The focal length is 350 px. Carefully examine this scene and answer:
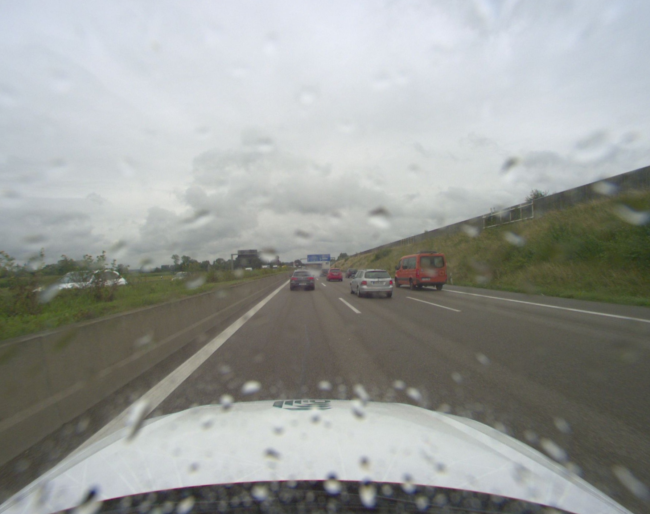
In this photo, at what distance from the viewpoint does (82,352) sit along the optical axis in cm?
374

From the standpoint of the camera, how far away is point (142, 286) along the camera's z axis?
32.6 feet

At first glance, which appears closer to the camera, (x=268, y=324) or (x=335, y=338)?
(x=335, y=338)

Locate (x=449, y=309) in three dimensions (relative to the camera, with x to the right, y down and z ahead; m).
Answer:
(4.37, 1.84, 12.91)

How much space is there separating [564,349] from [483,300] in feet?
31.7

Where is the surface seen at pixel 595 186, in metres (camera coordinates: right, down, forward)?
(22.94, -5.95, 32.35)

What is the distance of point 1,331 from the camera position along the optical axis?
3295 millimetres

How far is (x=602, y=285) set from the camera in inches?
681

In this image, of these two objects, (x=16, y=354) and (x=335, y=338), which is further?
(x=335, y=338)

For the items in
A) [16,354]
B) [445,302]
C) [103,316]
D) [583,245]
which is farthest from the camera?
[583,245]

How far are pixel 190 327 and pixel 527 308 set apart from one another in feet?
37.7

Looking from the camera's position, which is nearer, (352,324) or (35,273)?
(35,273)

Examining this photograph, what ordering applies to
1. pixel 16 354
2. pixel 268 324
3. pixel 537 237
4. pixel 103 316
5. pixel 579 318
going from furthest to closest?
1. pixel 537 237
2. pixel 579 318
3. pixel 268 324
4. pixel 103 316
5. pixel 16 354

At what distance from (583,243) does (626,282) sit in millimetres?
5244

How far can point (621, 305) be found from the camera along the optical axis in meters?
13.8

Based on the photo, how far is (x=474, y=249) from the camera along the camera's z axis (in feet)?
142

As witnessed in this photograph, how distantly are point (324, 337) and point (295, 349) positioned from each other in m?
1.27

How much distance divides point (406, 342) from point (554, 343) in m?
2.86

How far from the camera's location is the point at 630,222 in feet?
72.5

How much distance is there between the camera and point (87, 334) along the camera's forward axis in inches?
154

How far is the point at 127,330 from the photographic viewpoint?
4.80 meters

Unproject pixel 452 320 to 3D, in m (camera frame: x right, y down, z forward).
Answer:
(3.55, 1.78, 10.27)

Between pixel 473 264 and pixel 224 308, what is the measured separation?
32569 millimetres
